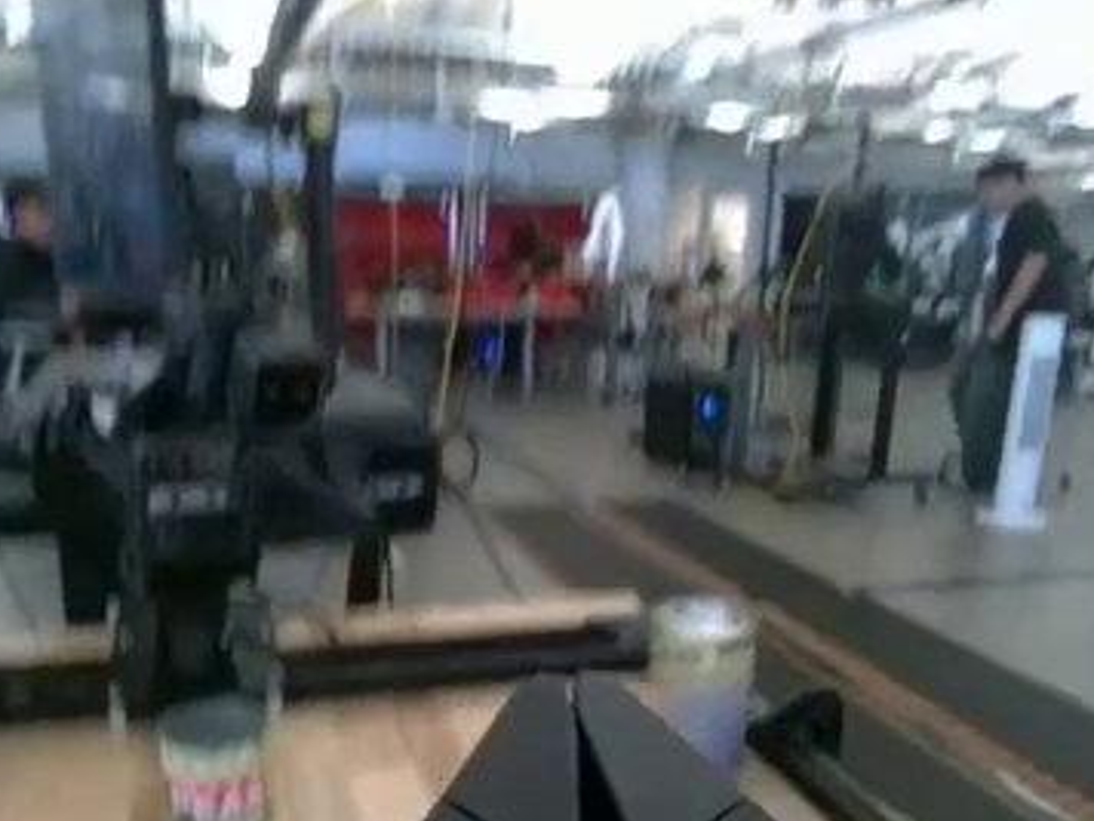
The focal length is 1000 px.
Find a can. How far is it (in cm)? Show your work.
Position in the image: (699, 638)
Opposite edges: (652, 681), (750, 687)
Span in the image = √((750 − 652)² + (687 − 681)²) = 98 px
Actual span ≈ 6.0 cm
Distance = focal length × actual span ÷ span in the image = 1000 × 6.0 ÷ 98 = 61.2 cm
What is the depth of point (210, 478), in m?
0.53
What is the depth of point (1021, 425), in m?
4.18
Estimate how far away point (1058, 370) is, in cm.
410.7
